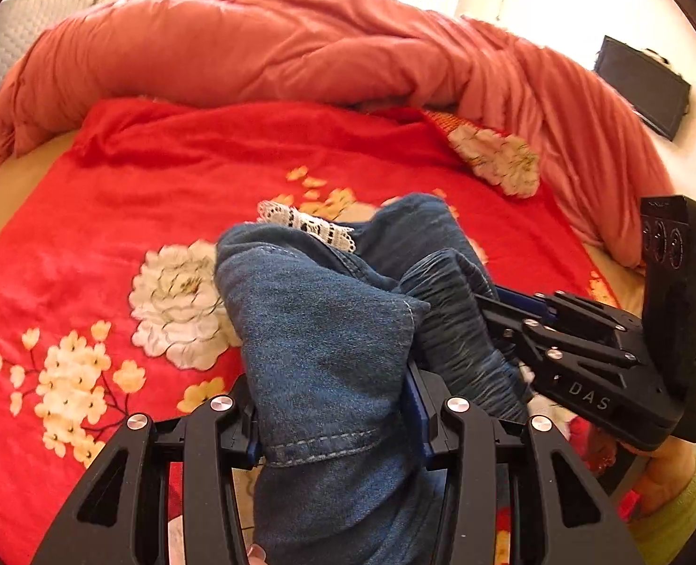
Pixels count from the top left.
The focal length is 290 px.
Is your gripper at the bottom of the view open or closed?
It is partly open, with fabric between its jaws.

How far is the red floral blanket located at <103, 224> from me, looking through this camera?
19.1 cm

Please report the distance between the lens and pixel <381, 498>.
7.2 cm

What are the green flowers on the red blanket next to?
The flowers on the red blanket aren't green; they are cream and yellow.

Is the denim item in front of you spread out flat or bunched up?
Bunched up and folded over

